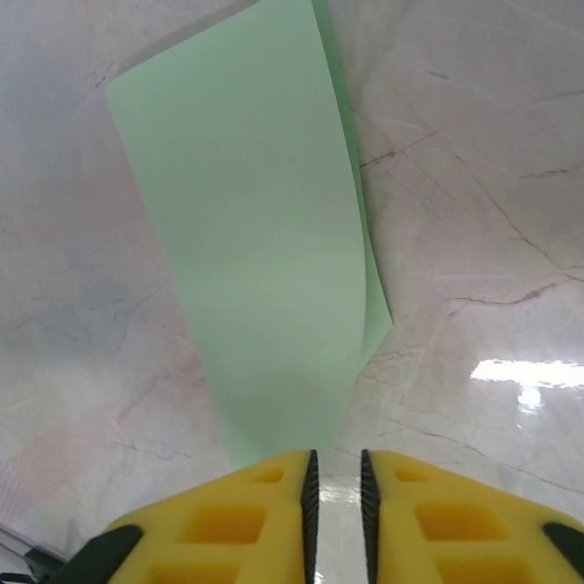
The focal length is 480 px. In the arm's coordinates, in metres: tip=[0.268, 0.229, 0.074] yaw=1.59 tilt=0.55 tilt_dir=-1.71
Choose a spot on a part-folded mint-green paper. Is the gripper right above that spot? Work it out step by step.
Part-folded mint-green paper: at (232, 121)
Spot straight below the gripper: (449, 341)
Gap right in the picture ≈ -0.077 m
Gap up in the picture ≈ 0.062 m
Picture right, in the arm's axes = (cos(yaw), sin(yaw)) = (cos(1.59), sin(1.59)) = (-0.019, 1.000)
Picture up, in the arm's axes = (-sin(yaw), cos(yaw)) = (-1.000, -0.019)
Move = gap right × picture right + gap up × picture up = -0.077 × (-0.019, 1.000) + 0.062 × (-1.000, -0.019) = (-0.061, -0.078) m
Goal = tip + move = (0.268, 0.229) + (-0.061, -0.078) = (0.207, 0.151) m
Distance to move = √((-0.061)² + (-0.078)²) = 0.099 m
Lined up (within 0.02 m)? 0.099 ≥ 0.02, so no
